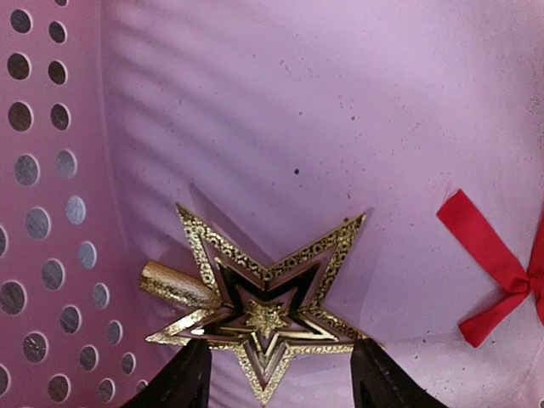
For the next grasp on the red ribbon bow, shift left or shift right?
(A) right (B) left
A
Could you tell me how far to the left or right the gold star topper is from the fingers, in centimetres?
Left: 1 centimeter
